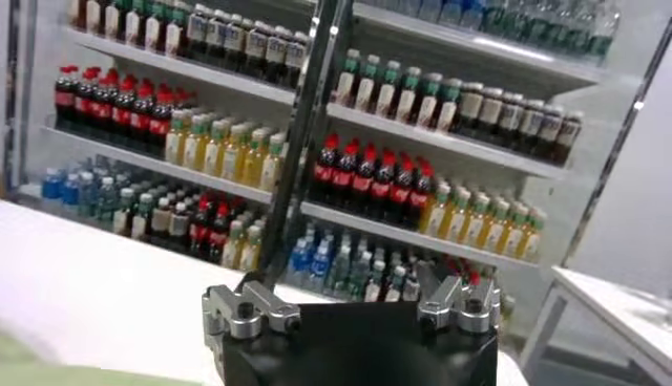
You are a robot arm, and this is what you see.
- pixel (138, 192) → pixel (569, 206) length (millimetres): 1577
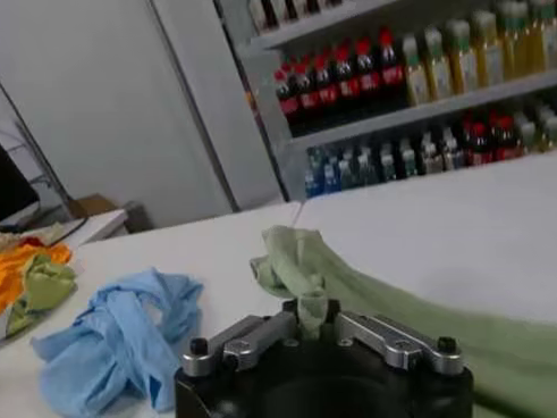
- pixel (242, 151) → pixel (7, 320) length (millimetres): 1640
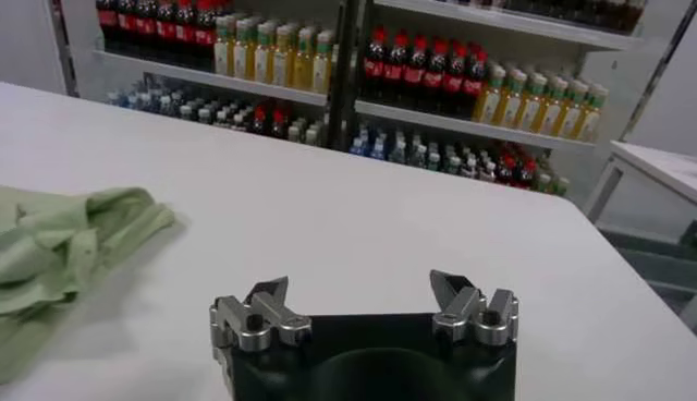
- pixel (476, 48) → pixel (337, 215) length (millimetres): 1143
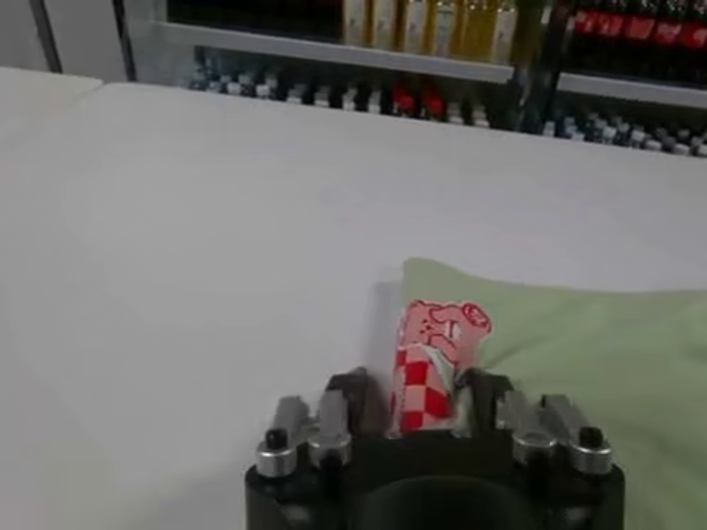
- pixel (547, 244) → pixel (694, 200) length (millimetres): 213
